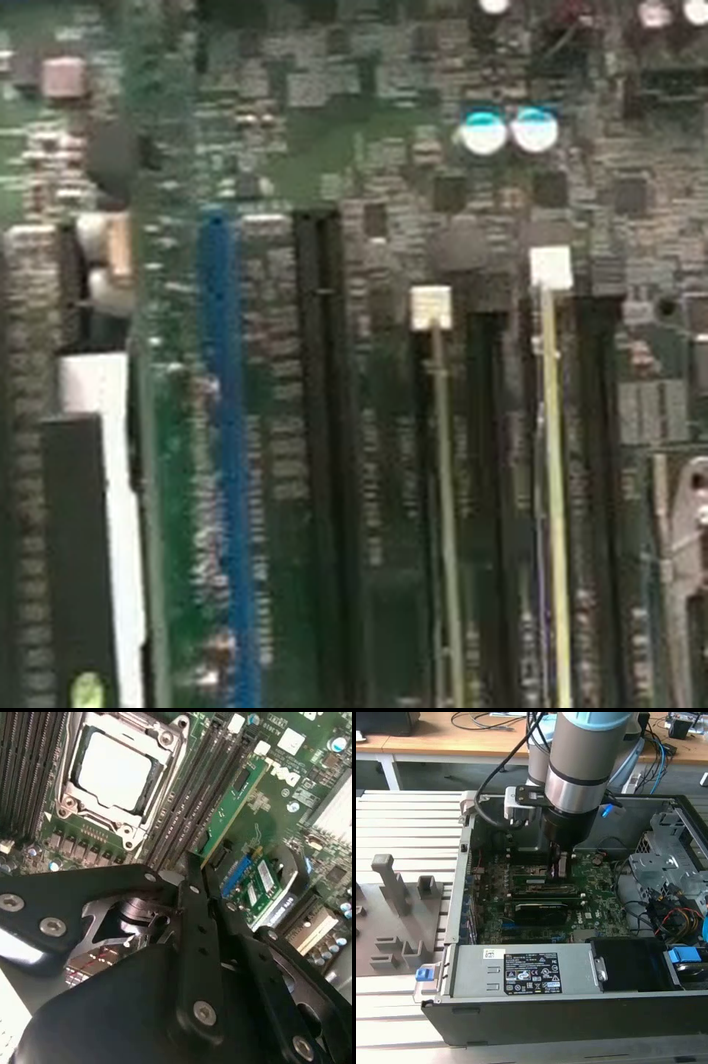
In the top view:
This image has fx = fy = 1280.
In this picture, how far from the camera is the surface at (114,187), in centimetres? 17.3 centimetres
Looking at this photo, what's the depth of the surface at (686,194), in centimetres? 23.3 centimetres
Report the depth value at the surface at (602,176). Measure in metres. 0.233 metres
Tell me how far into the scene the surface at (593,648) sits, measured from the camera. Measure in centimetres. 22.8 centimetres
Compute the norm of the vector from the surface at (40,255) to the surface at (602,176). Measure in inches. 4.1 inches
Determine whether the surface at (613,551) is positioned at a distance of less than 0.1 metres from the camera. no
